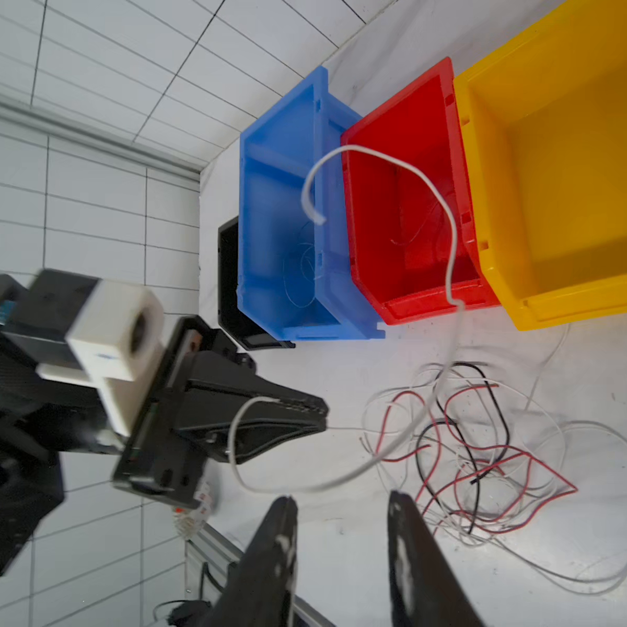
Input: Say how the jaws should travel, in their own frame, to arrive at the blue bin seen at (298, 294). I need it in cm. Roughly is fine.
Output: left: 6 / down: 10 / forward: 36
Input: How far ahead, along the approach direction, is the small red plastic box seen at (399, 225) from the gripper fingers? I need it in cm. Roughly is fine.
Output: 32
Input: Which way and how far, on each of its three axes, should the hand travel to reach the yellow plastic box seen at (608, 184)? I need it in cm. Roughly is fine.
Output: right: 19 / up: 5 / forward: 21
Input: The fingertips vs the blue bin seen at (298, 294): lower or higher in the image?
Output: lower
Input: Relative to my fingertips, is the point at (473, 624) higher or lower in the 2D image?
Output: lower
